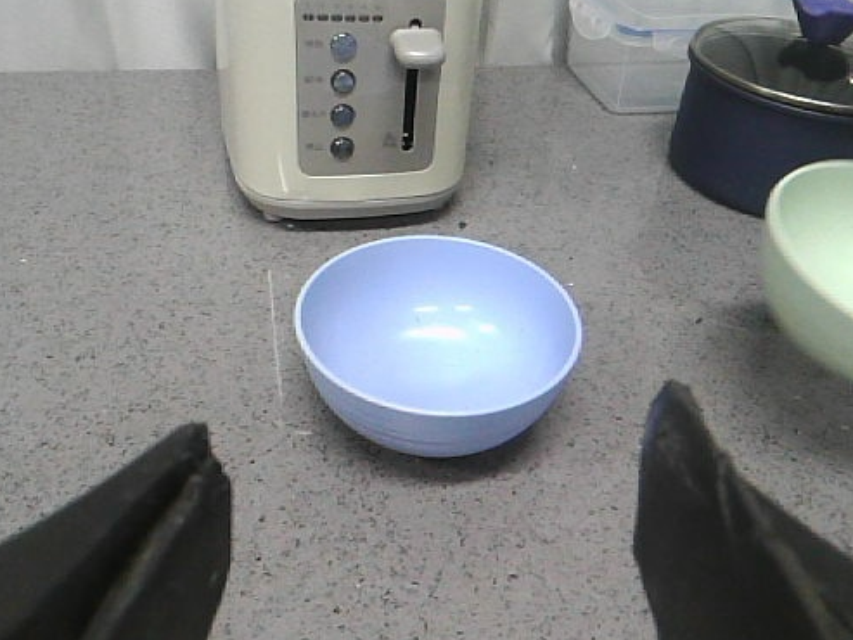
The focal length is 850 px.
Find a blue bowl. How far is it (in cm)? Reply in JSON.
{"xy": [438, 339], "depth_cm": 45.4}
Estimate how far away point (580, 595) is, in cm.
34.9
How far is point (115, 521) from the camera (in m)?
0.083
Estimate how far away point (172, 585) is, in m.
0.093
